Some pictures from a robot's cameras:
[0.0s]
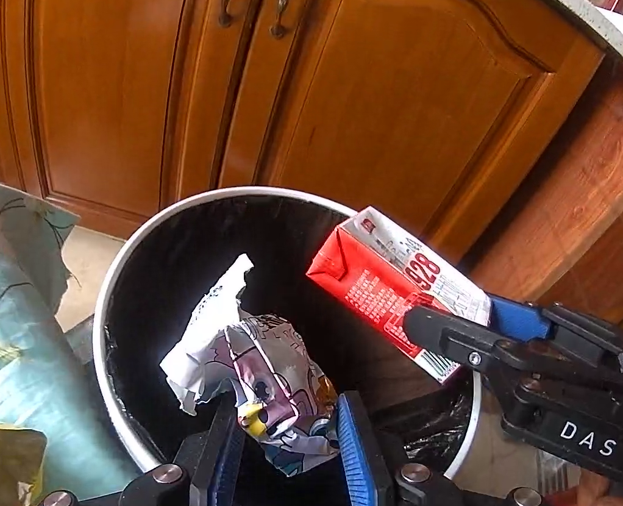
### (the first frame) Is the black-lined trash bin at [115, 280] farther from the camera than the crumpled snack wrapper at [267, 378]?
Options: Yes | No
Yes

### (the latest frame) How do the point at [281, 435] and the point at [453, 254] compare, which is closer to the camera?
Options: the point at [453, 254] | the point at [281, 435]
the point at [281, 435]

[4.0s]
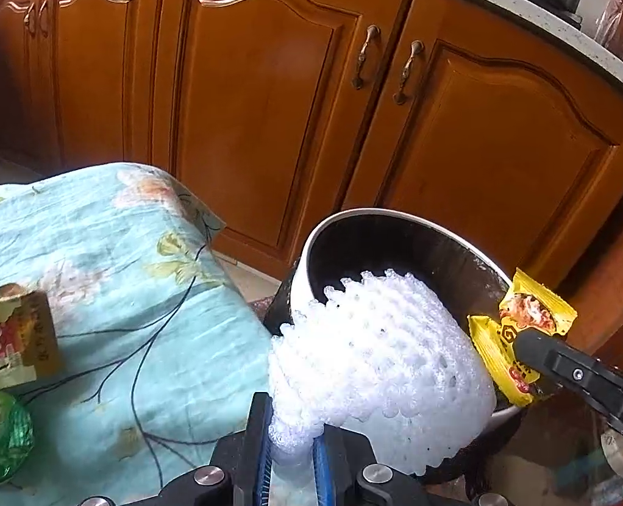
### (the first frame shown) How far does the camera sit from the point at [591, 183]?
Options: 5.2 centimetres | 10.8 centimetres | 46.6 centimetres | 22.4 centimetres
46.6 centimetres

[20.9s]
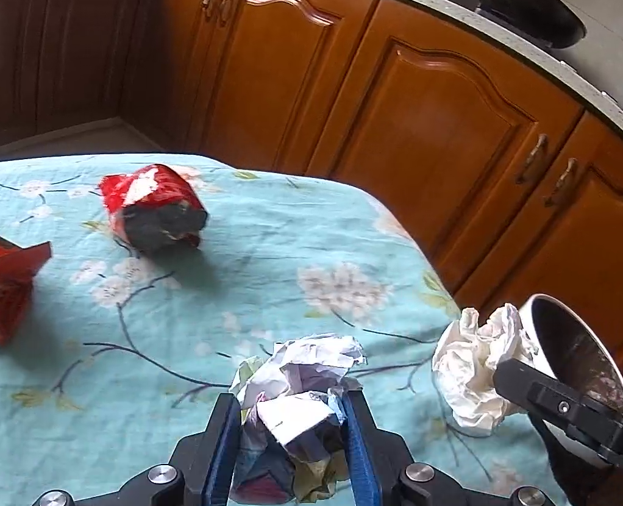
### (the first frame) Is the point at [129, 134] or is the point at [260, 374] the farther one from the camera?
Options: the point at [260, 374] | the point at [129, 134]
the point at [129, 134]

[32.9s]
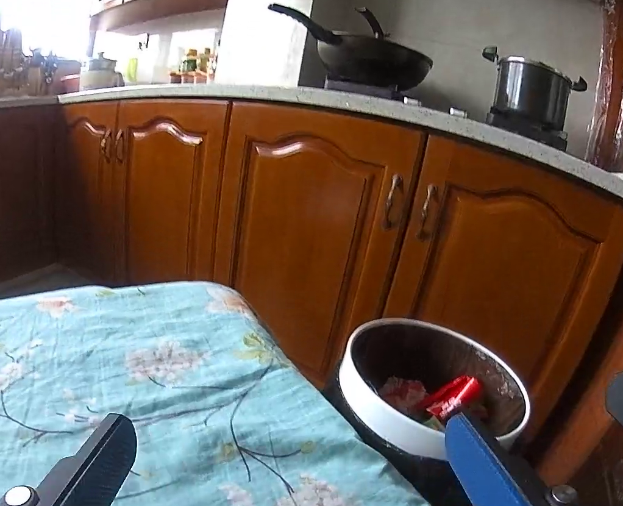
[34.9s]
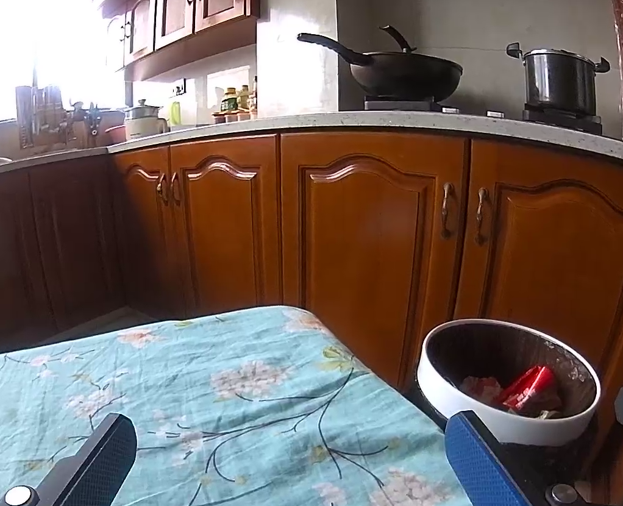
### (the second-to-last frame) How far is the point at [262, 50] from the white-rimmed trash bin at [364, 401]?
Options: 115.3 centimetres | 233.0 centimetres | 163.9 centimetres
115.3 centimetres

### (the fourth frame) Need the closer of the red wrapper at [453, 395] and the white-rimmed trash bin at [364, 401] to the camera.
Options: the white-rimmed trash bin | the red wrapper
the white-rimmed trash bin

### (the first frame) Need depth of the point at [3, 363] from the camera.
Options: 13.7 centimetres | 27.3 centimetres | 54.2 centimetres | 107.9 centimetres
13.7 centimetres

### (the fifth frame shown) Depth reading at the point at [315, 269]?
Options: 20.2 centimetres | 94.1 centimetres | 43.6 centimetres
94.1 centimetres

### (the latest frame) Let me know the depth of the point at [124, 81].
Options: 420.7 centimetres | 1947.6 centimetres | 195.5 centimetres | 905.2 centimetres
195.5 centimetres

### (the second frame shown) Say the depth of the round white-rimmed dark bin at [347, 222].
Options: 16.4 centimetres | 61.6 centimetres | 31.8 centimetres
31.8 centimetres

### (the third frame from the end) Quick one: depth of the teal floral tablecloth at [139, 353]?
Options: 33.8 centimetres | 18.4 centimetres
18.4 centimetres

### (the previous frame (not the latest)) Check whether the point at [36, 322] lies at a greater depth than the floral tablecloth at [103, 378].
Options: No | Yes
Yes

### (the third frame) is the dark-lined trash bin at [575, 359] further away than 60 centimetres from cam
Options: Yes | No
No

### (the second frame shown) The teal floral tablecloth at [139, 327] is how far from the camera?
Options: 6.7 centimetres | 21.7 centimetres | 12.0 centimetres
21.7 centimetres

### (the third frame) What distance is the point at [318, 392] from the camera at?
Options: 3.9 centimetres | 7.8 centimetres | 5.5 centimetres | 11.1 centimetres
11.1 centimetres

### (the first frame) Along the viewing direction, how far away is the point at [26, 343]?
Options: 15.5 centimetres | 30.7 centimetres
15.5 centimetres

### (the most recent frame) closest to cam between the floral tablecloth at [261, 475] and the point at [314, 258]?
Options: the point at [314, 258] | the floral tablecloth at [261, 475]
the floral tablecloth at [261, 475]

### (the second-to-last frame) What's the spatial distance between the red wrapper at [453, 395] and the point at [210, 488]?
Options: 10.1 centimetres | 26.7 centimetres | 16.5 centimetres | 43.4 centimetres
26.7 centimetres

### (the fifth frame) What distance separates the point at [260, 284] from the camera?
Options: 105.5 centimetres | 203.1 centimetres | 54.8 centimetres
105.5 centimetres

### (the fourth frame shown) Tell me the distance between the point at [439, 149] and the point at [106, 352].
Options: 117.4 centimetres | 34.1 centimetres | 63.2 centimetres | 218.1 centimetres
63.2 centimetres

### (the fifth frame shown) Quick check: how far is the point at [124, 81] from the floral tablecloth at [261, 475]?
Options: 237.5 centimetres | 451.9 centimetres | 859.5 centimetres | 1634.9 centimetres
237.5 centimetres

